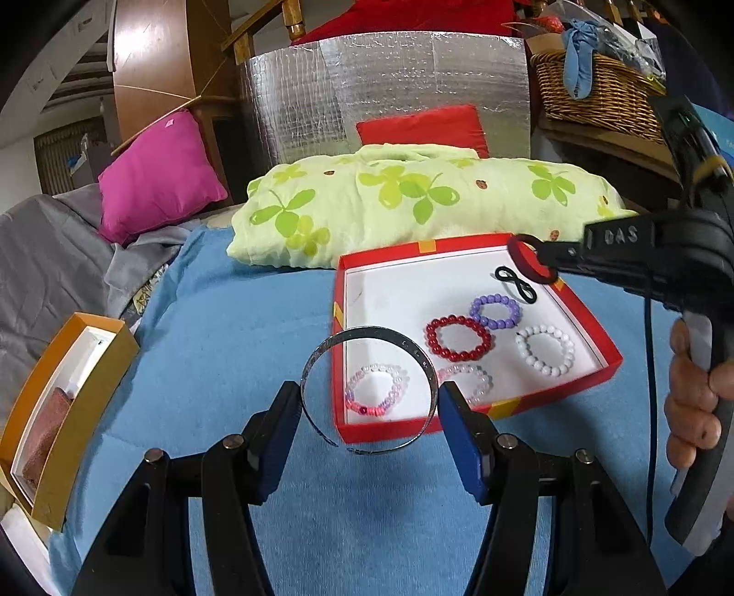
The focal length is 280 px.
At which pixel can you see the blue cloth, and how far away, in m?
(230, 330), 0.350 m

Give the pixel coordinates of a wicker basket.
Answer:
[592, 96]

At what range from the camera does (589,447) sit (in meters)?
0.16

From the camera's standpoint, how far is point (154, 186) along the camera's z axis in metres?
0.51

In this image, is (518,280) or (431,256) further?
(431,256)

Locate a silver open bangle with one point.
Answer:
(367, 333)

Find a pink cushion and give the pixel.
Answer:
[156,174]

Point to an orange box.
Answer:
[64,413]

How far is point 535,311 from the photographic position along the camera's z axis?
28.3cm

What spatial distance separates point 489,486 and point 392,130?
0.96 metres

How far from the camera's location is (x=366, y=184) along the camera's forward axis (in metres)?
0.40

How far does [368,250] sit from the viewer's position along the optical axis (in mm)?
398

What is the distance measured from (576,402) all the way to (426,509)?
16.0cm

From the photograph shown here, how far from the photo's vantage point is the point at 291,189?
1.395 feet

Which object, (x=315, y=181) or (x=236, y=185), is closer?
(x=315, y=181)

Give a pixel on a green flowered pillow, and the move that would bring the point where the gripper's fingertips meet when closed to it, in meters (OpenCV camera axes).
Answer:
(413, 202), offset (0.069, -0.201, 0.259)

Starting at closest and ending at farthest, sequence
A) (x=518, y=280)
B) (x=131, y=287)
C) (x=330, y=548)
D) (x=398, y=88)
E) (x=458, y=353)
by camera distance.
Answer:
(x=330, y=548) < (x=458, y=353) < (x=518, y=280) < (x=131, y=287) < (x=398, y=88)

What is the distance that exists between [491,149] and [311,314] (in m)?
0.90

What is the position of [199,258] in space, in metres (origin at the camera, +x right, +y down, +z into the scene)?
(-0.346, -0.117, 0.499)

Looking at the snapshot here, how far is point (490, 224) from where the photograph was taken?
0.38 m

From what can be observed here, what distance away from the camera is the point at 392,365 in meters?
0.26

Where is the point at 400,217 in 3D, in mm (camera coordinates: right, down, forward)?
(49, -143, 393)

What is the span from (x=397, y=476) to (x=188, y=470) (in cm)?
15.7
